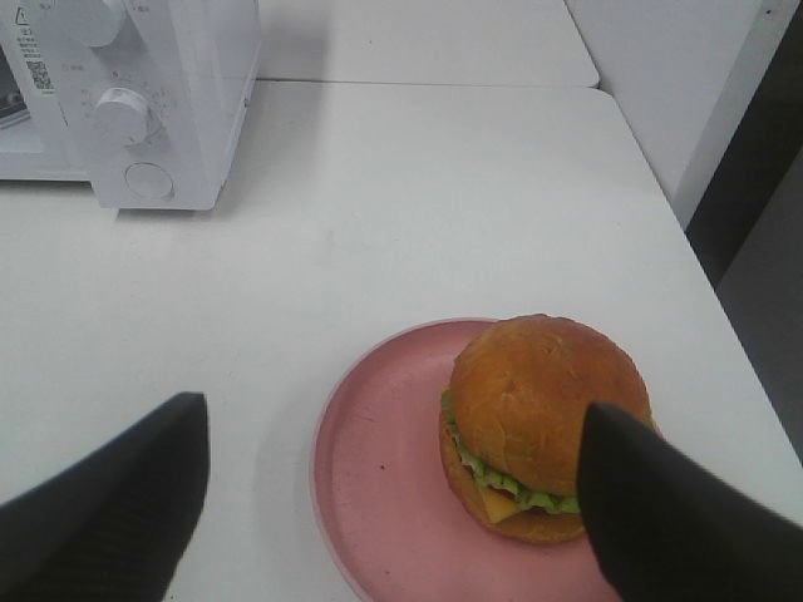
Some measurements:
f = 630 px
<question>With 0.1 m more along my pointing direction, would I still be short of the pink plate at (378, 491)? Yes or no?</question>
<answer>Yes.</answer>
<question>Work out how far left or right the pink plate at (378, 491) is from the claw. Use a full sentence.</question>
<answer>The left/right gap between the gripper fingers and the pink plate at (378, 491) measures 0.010 m to the left.</answer>
<question>how far sideways is the burger at (542, 425) from the tool tip
Use a full sentence.</question>
<answer>The left/right displacement of the burger at (542, 425) relative to the tool tip is 0.070 m to the right.</answer>
